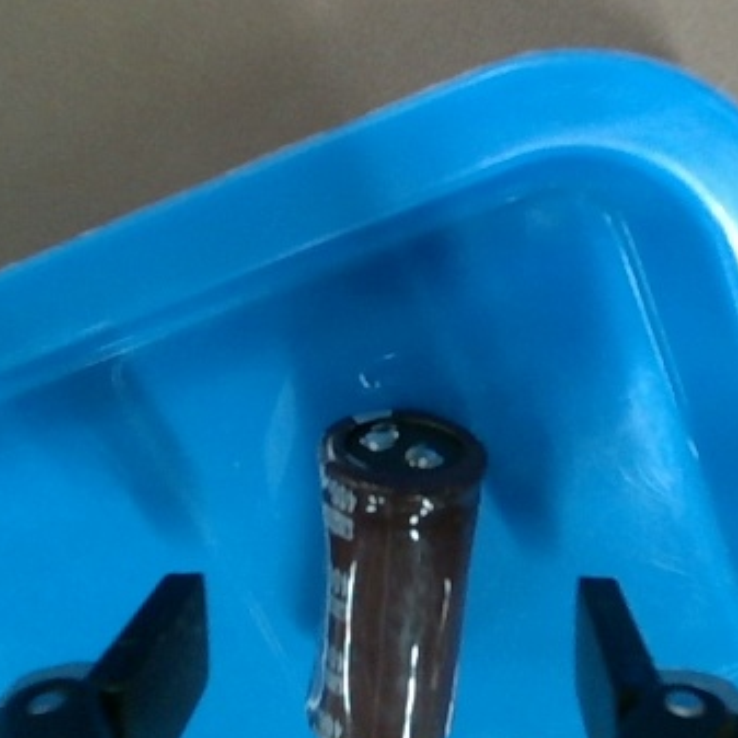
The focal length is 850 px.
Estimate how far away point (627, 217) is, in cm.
14.4
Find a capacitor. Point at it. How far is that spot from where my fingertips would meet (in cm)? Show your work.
Where the fingertips would meet: at (389, 641), depth ≈ 16.4 cm
Capacitor: at (390, 585), depth ≈ 14.5 cm
Forward = object depth − fingertip depth = 14.5 − 16.4 = -1.9 cm
Right of the fingertips ≈ 0.1 cm
Down from the fingertips ≈ -1.7 cm
Total distance = √(forward² + right² + down²) = √((-1.9)² + 0.1² + (-1.7)²) = 2.6 cm
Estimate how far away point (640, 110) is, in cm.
11.4
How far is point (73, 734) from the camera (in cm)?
10.4
